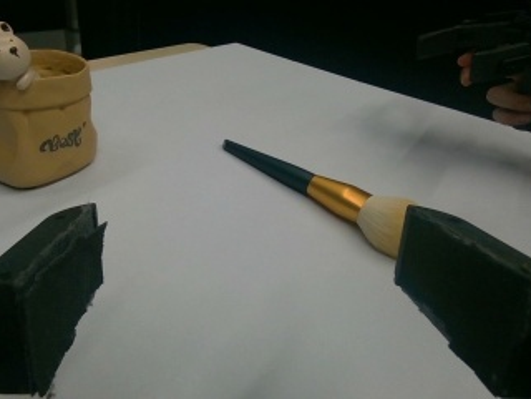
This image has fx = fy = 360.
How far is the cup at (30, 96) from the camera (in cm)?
23.3
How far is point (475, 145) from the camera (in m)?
0.435
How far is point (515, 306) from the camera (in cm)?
6.5
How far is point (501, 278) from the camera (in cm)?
6.7
